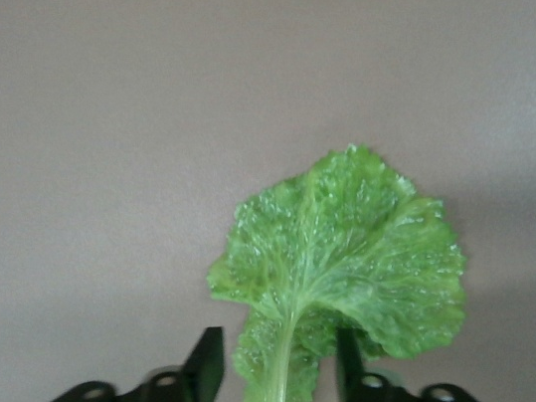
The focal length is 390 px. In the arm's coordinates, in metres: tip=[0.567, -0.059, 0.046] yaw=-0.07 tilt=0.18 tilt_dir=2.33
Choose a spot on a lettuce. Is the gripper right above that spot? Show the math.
Lettuce: pixel (344, 263)
Spot straight below the gripper: (290, 342)
Offset right in the image: about 0.028 m
Offset up in the image: about 0.040 m
Image right, in the arm's axes = (cos(yaw), sin(yaw)) = (cos(-0.07), sin(-0.07)) = (0.998, -0.070)
Image up, in the arm's axes = (-sin(yaw), cos(yaw)) = (0.070, 0.998)
Move = offset right * image right + offset up * image up = 0.028 * (0.998, -0.070) + 0.040 * (0.070, 0.998) = (0.031, 0.038) m
Target = tip + move = (0.567, -0.059) + (0.031, 0.038) = (0.598, -0.021) m
Distance to move = sqrt(0.031^2 + 0.038^2) = 0.049 m
Lined up (within 0.02 m)? 0.049 >= 0.02, so no
